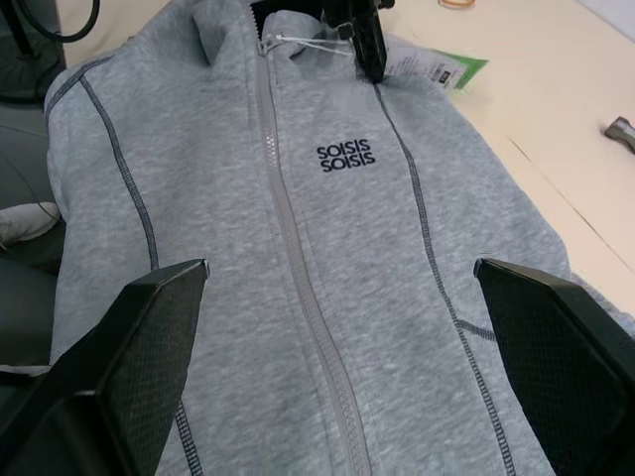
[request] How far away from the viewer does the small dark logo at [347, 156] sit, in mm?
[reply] 287 mm.
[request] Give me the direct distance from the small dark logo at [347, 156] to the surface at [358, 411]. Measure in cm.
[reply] 17.4 cm.
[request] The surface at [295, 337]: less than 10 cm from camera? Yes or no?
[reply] No.
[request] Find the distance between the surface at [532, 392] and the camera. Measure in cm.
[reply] 7.7 cm.
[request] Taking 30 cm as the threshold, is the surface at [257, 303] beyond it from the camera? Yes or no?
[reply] No.
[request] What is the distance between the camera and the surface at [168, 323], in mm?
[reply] 77 mm.
